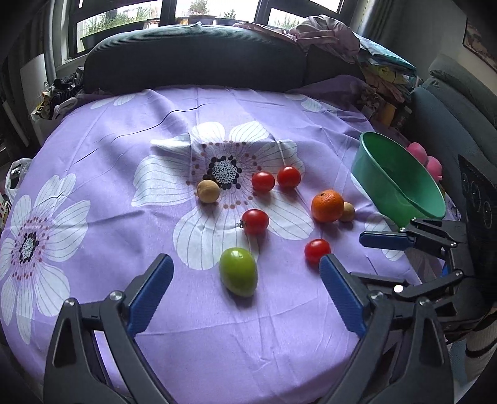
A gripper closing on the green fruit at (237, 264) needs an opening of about three centimetres.
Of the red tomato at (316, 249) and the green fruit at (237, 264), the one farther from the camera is the red tomato.
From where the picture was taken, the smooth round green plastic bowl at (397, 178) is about thirty-two centimetres away.
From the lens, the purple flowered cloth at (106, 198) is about nineteen centimetres away.
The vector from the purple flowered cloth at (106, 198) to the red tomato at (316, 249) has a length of twenty-five centimetres.
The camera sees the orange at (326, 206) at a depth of twenty-one centimetres.
